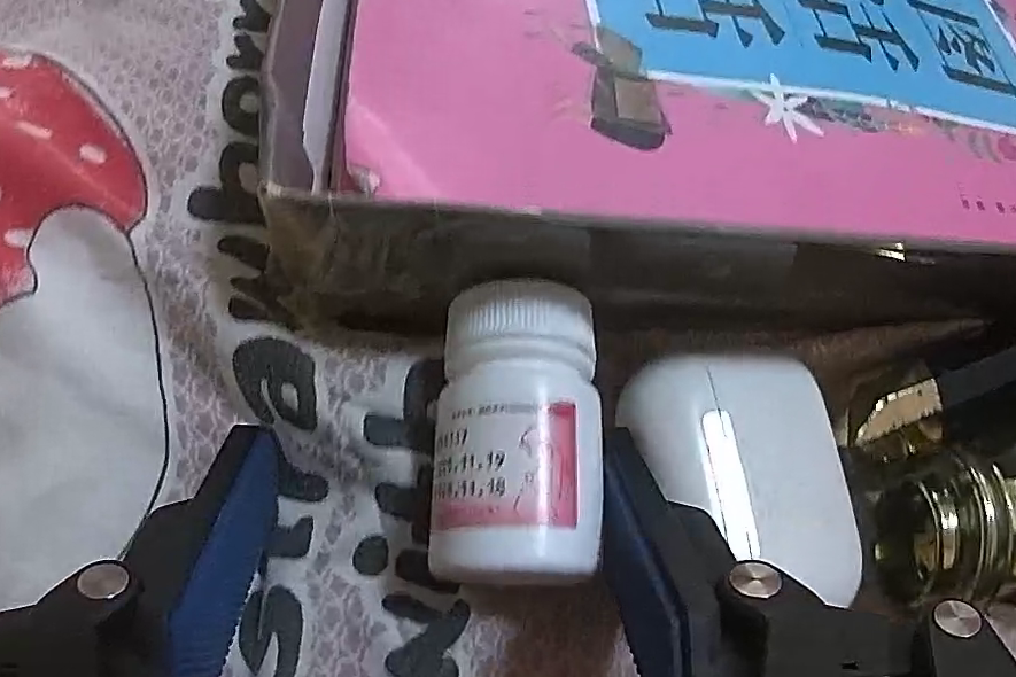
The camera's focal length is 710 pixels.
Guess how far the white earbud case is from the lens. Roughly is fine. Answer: 112 millimeters
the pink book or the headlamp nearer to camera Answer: the headlamp
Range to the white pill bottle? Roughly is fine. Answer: 100 millimeters
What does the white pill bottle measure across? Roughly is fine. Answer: 26 millimeters
